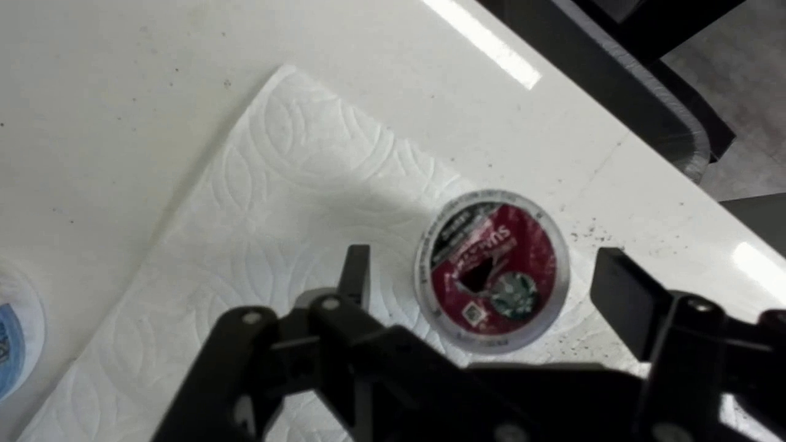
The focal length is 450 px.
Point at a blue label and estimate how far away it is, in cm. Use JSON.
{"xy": [12, 338], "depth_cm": 15.5}
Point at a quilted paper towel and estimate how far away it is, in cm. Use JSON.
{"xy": [317, 185], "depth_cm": 18.5}
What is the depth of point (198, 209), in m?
0.182
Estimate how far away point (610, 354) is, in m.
0.187
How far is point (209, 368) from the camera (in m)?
0.092
